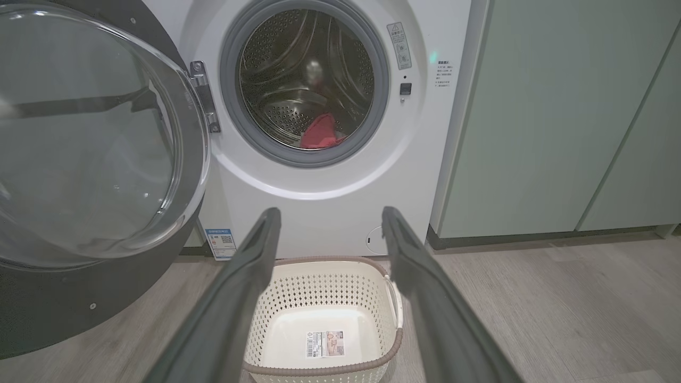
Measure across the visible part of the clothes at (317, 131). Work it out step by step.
True size ≈ 9.3 cm
Opposite edges: (303, 135), (334, 128)
Size in the image = √((334 − 303)² + (135 − 128)²) = 32 px
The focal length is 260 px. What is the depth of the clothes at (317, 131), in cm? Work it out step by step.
Depth = focal length × true size / size in the image = 260 × 9.3 / 32 = 75.6 cm
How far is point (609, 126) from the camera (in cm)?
57.6
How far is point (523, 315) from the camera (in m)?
0.607
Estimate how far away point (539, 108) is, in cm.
54.7
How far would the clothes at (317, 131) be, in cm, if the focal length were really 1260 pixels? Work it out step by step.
Depth = focal length × true size / size in the image = 1260 × 9.3 / 32 = 366.2 cm
